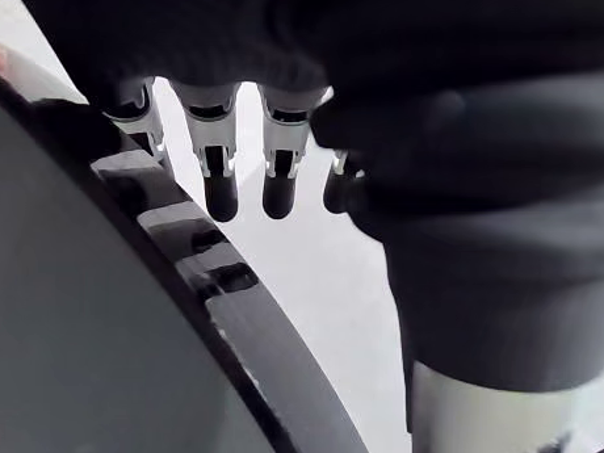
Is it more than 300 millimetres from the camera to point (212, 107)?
No

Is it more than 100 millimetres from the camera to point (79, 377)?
No

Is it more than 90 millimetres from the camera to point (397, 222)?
No

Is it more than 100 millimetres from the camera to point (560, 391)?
No

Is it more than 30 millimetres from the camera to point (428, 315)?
Yes

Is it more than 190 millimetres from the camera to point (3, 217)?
No

